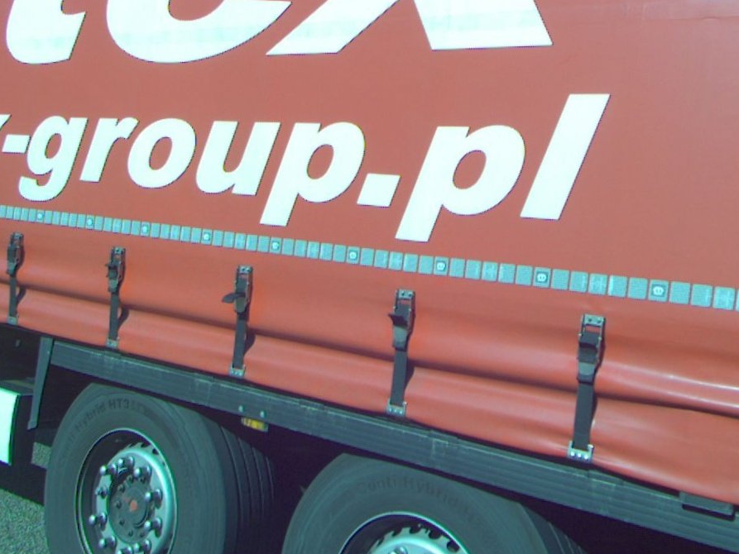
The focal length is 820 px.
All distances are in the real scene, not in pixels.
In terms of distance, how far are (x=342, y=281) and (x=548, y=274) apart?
3.47 feet

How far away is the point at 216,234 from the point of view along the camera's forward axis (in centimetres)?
280

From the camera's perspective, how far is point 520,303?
2.61 meters

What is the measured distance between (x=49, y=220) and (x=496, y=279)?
6.78 ft

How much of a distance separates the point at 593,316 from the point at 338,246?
2.74 ft

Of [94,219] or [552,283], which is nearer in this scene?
[552,283]

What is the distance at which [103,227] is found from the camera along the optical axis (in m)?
3.24

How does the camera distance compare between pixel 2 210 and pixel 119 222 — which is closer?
pixel 119 222

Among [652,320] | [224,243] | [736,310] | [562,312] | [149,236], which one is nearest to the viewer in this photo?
[736,310]

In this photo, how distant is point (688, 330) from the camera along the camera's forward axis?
2.37 meters

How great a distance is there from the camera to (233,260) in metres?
3.22

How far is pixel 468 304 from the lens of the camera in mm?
2786

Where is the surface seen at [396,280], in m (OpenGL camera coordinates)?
(0.09, -0.01, -2.71)

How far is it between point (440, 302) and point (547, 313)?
1.30 ft

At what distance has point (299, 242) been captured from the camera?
8.52 feet

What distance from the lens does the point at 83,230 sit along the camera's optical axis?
331 centimetres

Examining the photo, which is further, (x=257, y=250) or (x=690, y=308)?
(x=257, y=250)

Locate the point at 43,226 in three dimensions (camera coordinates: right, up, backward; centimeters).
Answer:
(-133, 20, -349)

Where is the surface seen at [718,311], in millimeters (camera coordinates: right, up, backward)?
(851, -81, -1923)

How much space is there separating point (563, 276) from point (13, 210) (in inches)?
99.9

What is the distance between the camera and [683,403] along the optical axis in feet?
8.34

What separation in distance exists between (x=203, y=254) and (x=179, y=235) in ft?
1.15

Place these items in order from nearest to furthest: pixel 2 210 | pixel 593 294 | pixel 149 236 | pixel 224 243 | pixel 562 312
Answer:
pixel 593 294, pixel 562 312, pixel 224 243, pixel 149 236, pixel 2 210
